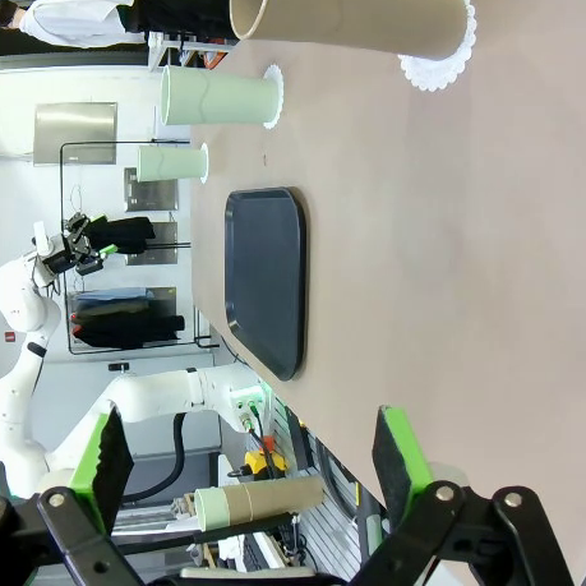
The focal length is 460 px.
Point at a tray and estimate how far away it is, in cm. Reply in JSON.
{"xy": [267, 281], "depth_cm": 70.3}
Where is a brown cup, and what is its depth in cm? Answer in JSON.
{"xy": [354, 12], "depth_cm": 24.4}
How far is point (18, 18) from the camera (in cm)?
203.7
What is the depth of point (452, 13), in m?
0.261
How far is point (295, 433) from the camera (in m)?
0.963
